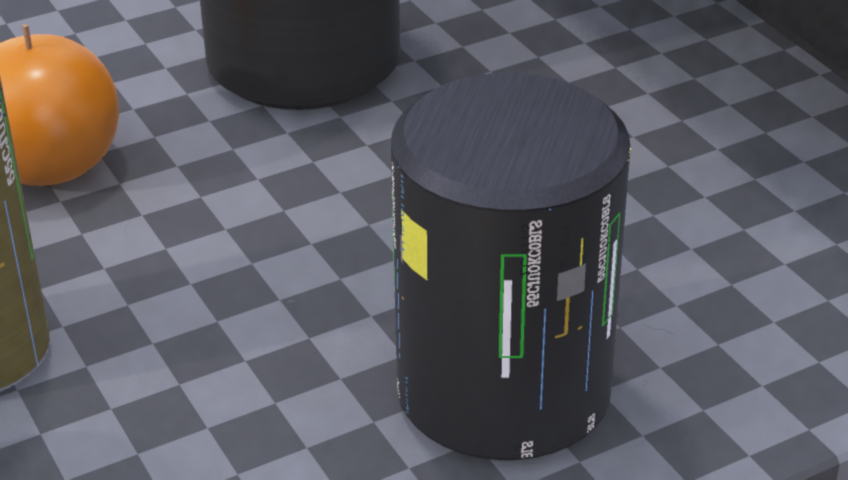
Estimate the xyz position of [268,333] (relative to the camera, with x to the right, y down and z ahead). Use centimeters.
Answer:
(-5.7, 3.4, 60.3)

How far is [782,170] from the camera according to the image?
2.240ft

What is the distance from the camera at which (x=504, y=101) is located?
0.52 metres

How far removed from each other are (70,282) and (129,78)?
147 millimetres

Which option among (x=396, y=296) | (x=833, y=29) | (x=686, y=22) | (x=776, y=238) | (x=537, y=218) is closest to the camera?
(x=537, y=218)

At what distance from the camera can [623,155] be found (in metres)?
0.50

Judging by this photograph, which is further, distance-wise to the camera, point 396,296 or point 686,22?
point 686,22

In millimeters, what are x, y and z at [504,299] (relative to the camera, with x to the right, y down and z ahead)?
(24, 18, 503)

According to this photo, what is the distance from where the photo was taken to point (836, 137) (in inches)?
27.63

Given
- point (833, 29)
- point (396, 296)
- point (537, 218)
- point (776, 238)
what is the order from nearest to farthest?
point (537, 218) → point (396, 296) → point (776, 238) → point (833, 29)

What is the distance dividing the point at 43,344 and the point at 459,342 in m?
0.16

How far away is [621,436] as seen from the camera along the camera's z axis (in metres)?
0.56

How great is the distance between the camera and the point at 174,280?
629mm

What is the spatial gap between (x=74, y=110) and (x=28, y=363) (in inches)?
4.59

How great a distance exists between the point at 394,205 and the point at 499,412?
7.5 cm

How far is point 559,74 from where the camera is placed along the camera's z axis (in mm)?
745

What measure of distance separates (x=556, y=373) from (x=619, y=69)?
0.26 metres

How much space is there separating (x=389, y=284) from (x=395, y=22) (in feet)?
0.50

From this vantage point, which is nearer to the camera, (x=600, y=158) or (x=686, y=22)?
(x=600, y=158)

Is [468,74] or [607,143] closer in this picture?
[607,143]

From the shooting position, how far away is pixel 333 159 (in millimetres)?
692

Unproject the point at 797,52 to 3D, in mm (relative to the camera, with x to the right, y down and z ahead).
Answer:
(171, -86, 758)

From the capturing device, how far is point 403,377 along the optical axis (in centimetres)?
55.4
